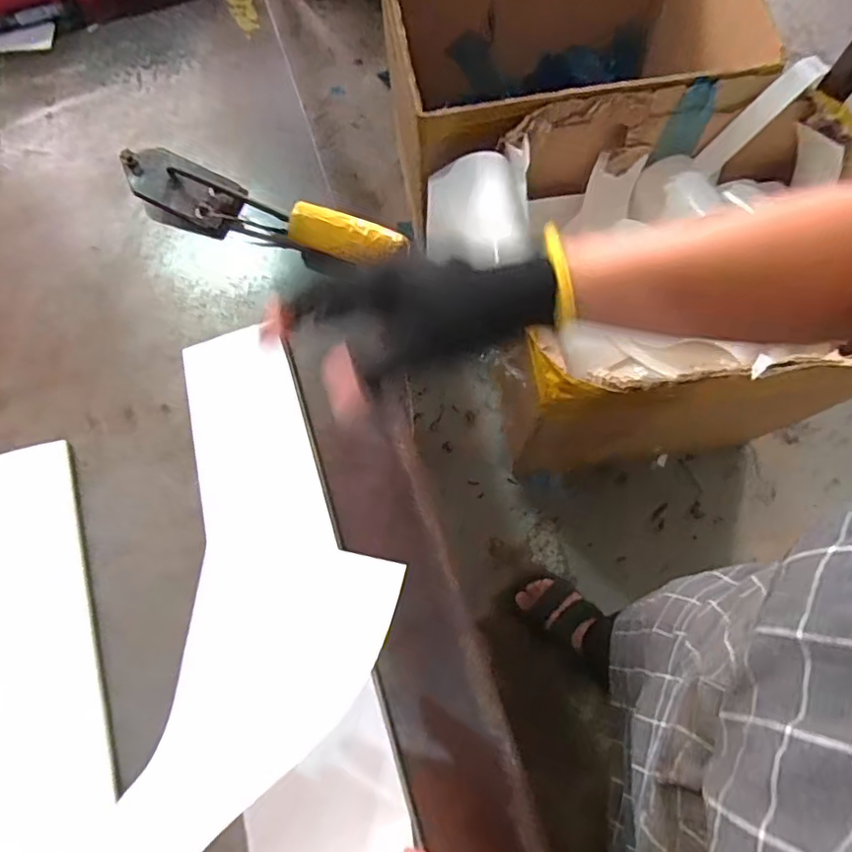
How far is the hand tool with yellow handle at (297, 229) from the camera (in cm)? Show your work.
Endpoints: (121, 149), (403, 250)
Physical span ≈ 26.6 cm
Apparent span = sqrt((403 - 121)^2 + (250 - 149)^2) = 300 px
Focal length ≈ 590 px
Depth = focal length * physical span / apparent span = 590 * 26.6 / 300 = 52.3 cm
